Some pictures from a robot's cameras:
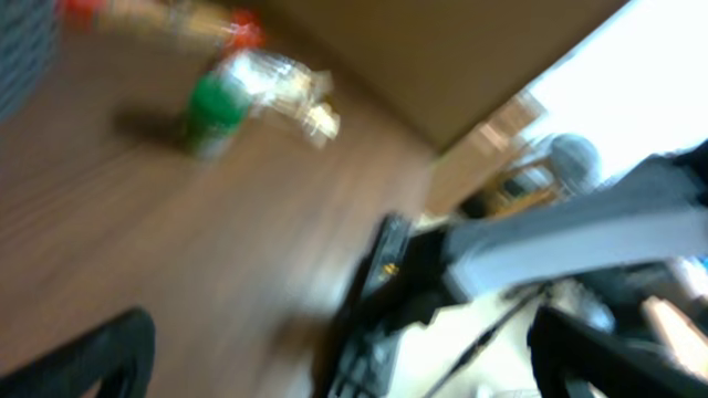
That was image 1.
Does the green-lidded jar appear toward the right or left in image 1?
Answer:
left
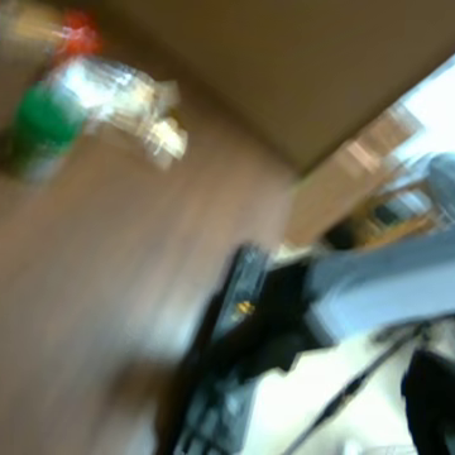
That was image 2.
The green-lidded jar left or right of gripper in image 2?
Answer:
left
